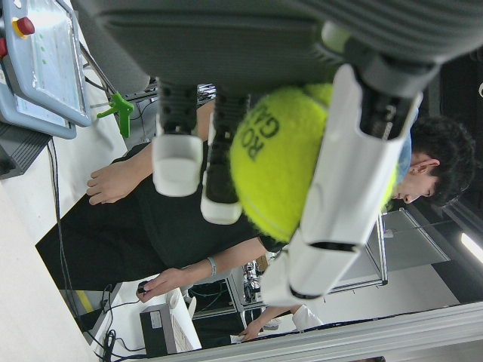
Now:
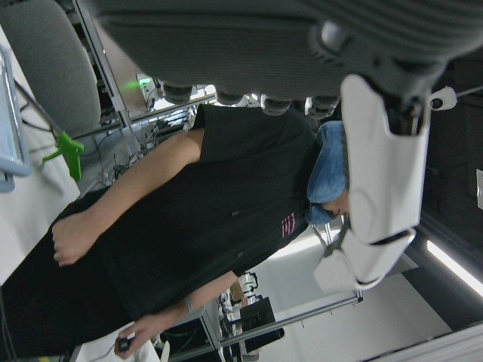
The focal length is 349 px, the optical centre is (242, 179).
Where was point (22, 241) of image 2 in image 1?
[77, 186]
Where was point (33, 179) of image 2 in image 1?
[90, 131]
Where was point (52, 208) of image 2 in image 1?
[103, 160]
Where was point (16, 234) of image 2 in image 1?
[73, 179]
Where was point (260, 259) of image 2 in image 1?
hidden
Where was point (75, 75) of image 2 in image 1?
hidden
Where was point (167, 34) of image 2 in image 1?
on the gripper
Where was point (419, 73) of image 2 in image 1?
on the gripper
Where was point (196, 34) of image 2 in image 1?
on the gripper
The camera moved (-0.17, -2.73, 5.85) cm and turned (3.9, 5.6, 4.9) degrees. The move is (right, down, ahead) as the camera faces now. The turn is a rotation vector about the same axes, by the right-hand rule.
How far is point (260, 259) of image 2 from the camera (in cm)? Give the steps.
In image 1: hidden, so can't triangulate
Estimated depth ≈ 112.3 cm
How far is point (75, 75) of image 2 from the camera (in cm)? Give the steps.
In image 1: hidden, so can't triangulate
Estimated depth ≈ 123.6 cm
